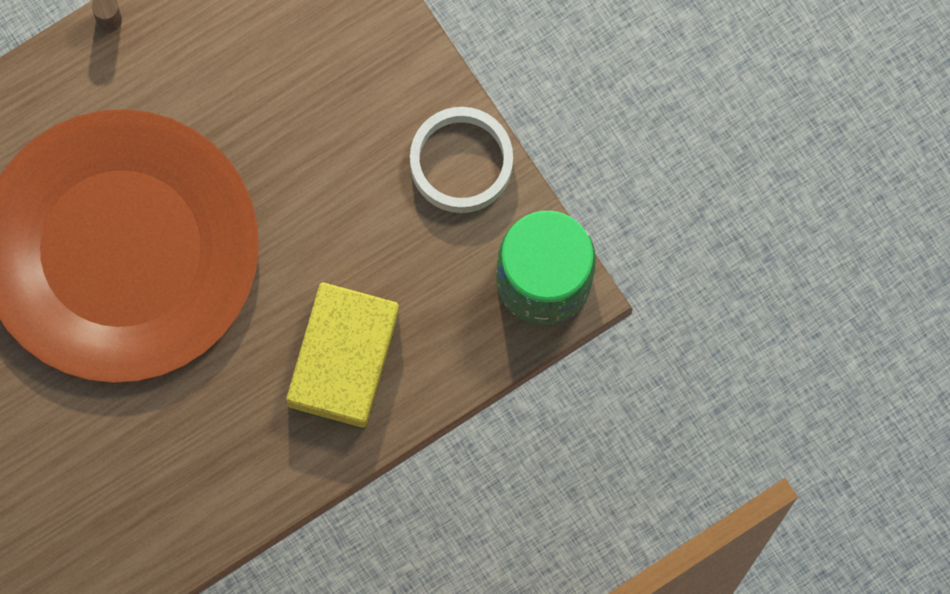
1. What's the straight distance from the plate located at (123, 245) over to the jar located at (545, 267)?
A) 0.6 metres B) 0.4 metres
B) 0.4 metres
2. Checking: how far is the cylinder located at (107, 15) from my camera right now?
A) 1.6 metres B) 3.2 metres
B) 3.2 metres
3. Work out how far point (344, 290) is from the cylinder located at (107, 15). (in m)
0.3 metres
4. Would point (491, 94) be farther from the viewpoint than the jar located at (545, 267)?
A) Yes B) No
A) Yes
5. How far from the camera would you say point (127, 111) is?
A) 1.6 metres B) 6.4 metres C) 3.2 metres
C) 3.2 metres
